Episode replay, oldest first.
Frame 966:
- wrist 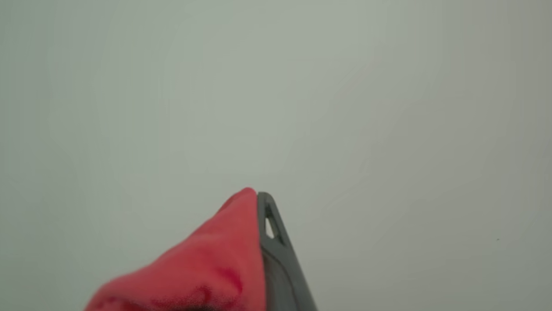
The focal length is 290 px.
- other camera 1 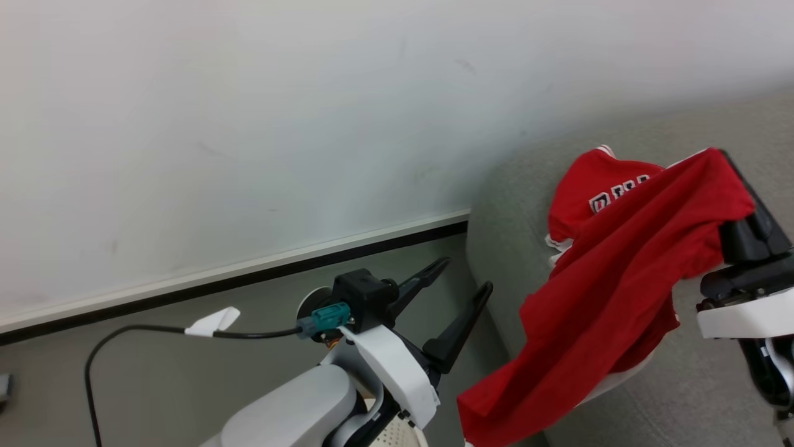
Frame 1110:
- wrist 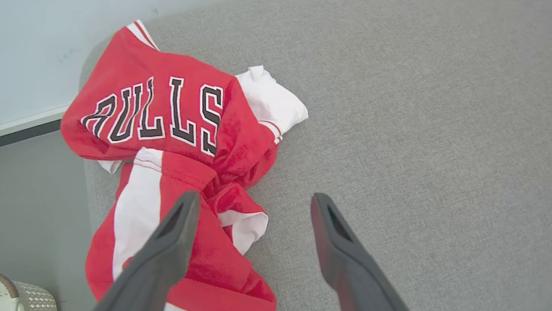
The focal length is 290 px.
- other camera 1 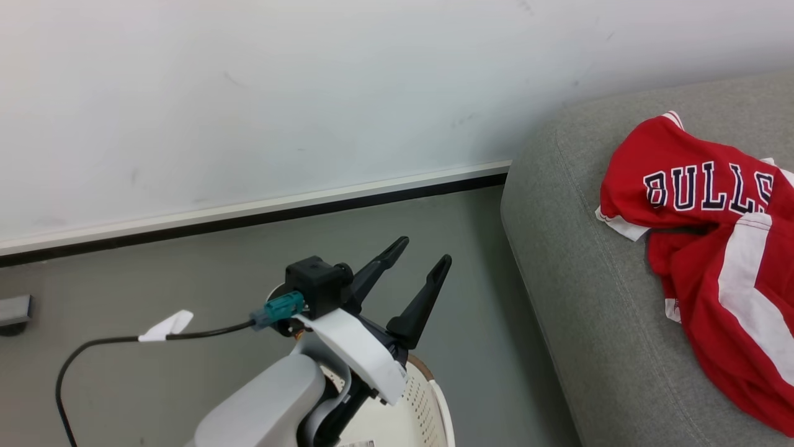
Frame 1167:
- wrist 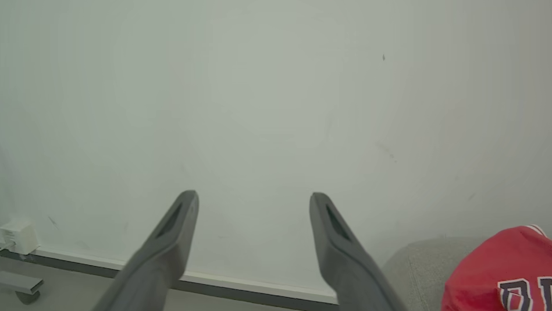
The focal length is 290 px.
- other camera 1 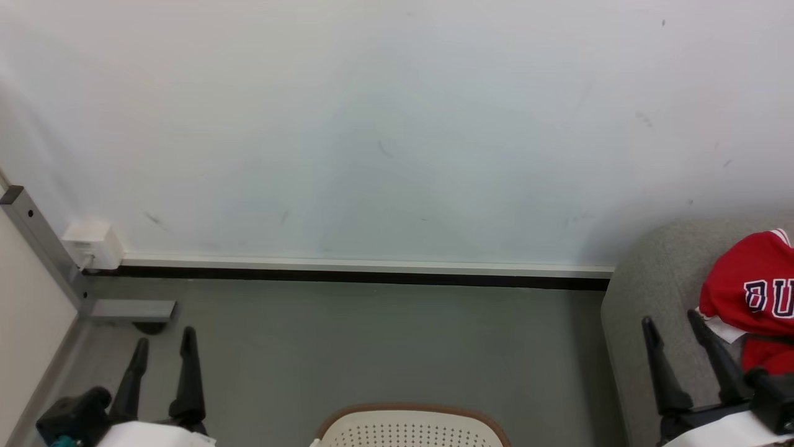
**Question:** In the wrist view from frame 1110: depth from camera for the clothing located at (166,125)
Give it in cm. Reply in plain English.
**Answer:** The clothing located at (166,125) sits about 22 centimetres away.

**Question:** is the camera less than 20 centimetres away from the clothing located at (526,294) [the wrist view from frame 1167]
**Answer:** no

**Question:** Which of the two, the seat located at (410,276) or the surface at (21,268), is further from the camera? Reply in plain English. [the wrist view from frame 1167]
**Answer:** Looks like the surface at (21,268).

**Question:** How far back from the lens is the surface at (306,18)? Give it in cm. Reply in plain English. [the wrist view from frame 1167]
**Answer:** The surface at (306,18) sits about 51 centimetres away.

